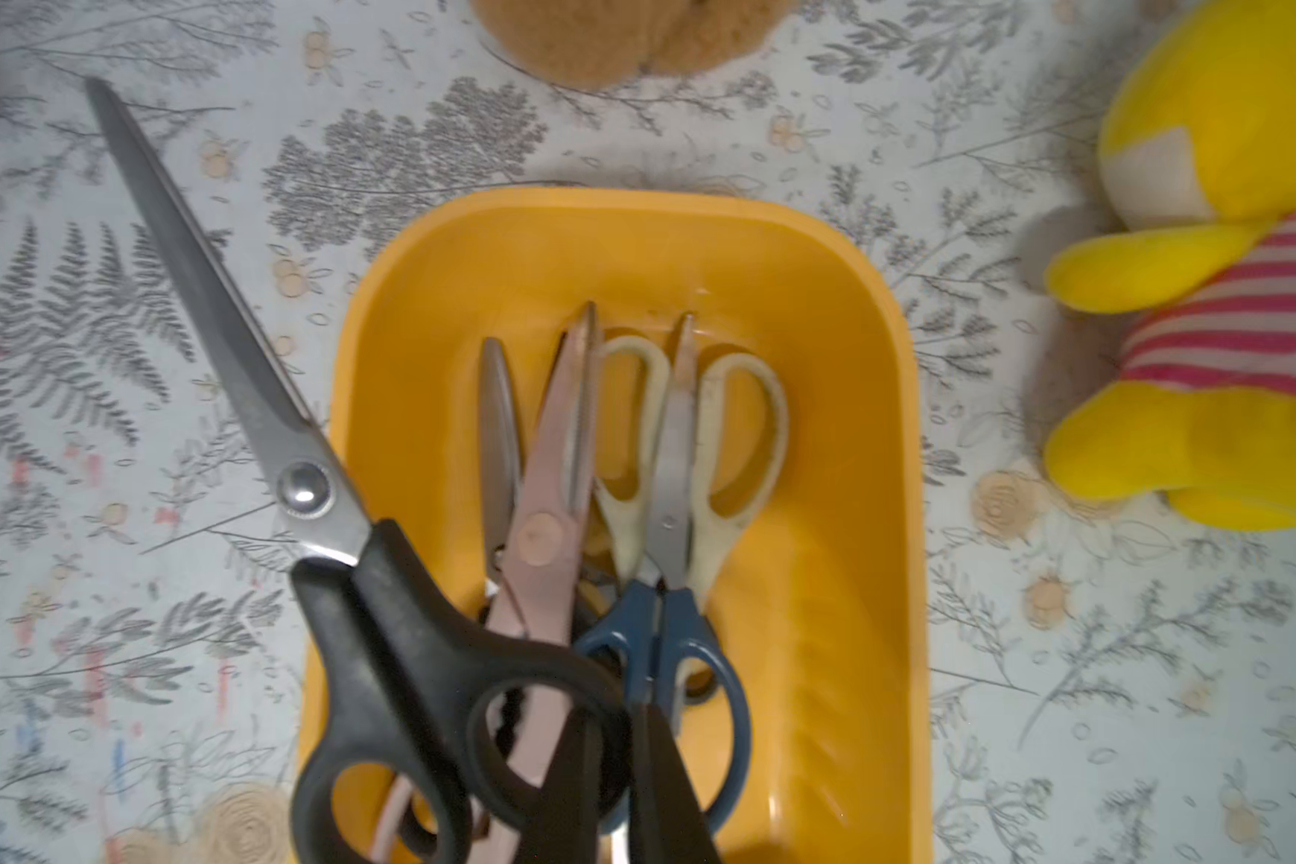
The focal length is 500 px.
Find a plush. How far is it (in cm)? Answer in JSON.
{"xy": [584, 45], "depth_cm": 18.4}
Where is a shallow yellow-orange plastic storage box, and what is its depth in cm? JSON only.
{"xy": [499, 265], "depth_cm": 16.6}
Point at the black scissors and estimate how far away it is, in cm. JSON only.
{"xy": [415, 668], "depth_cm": 8.6}
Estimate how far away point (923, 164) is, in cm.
21.8
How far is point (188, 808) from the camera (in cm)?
18.6
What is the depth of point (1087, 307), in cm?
18.9
